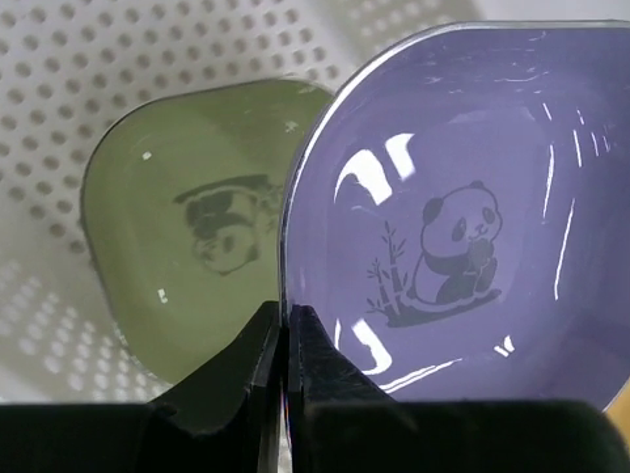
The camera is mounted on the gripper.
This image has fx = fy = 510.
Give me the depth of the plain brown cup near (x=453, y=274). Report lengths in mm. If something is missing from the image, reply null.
null
Would you say the plate near (x=500, y=226) lies more than 400mm from where the camera is? Return a boolean. If something is missing from the image, reply null.
false
Work out whether pixel (x=297, y=12) or pixel (x=553, y=252) is the more distant one.
pixel (x=297, y=12)
